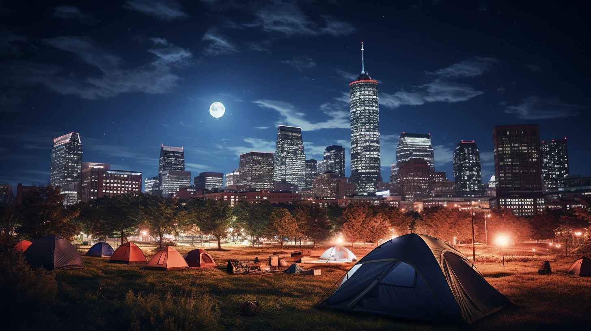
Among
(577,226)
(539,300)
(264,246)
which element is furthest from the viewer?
(264,246)

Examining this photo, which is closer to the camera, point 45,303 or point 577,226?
point 45,303

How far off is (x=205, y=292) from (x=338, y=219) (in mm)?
62027

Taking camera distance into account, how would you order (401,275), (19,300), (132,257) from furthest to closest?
1. (132,257)
2. (401,275)
3. (19,300)

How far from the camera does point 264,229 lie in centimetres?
7550

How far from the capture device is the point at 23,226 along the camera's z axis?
37062mm

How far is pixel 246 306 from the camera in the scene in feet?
48.3

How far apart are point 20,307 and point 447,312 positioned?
14156mm

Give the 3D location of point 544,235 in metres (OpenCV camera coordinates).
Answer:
(49.02, 13.73, 75.94)

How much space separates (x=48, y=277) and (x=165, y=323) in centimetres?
648

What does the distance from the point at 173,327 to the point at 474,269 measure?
12.6 metres

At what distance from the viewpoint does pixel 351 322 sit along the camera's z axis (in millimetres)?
13344

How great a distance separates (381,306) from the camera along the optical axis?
14.6 metres

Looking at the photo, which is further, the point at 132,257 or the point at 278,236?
the point at 278,236

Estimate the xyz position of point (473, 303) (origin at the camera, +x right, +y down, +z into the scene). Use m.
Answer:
(6.88, 5.32, 14.86)

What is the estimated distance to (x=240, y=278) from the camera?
2533cm

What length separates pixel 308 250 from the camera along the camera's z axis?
198 ft

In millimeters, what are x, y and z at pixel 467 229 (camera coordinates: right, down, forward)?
(33419, 12507, 74875)

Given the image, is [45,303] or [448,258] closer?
[45,303]

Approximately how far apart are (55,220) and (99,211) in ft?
85.0

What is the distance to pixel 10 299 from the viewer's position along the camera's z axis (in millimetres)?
12398

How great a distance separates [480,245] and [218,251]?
4991cm

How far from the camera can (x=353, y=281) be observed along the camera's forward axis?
1572 cm
